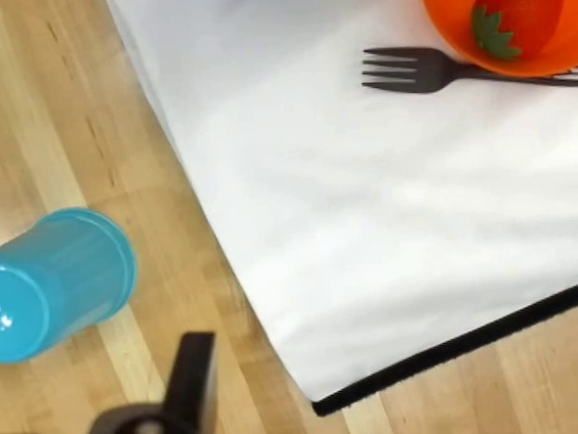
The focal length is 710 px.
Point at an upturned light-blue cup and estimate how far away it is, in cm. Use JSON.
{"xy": [44, 286], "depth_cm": 34.6}
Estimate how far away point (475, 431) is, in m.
0.461
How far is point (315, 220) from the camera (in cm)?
43.6
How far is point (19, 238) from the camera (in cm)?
38.5
